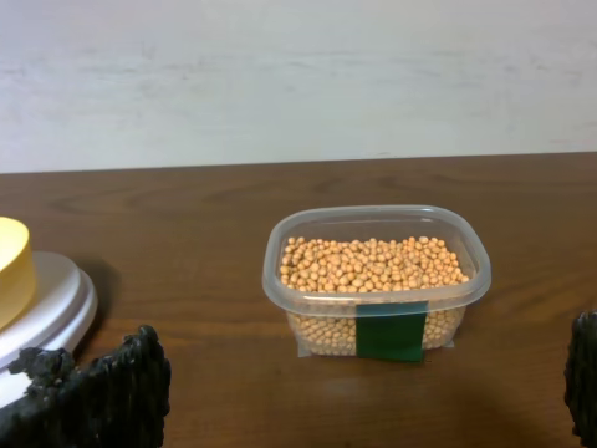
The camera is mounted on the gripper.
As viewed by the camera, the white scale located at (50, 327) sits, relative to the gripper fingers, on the left.
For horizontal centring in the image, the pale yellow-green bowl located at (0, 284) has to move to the right.
